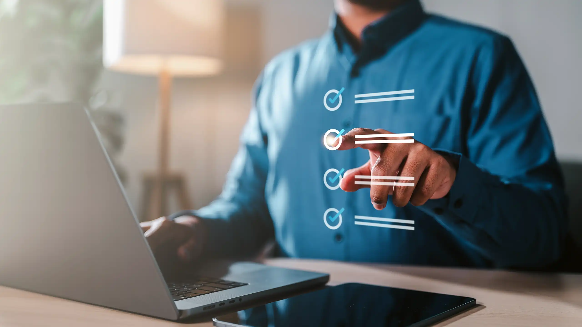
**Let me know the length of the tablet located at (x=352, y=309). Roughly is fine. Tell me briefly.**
Roughly 265 mm at its longest.

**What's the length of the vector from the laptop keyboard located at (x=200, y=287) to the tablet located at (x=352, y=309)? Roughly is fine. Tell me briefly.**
183 mm

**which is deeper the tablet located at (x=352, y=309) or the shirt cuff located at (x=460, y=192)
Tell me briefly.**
The shirt cuff, by depth.

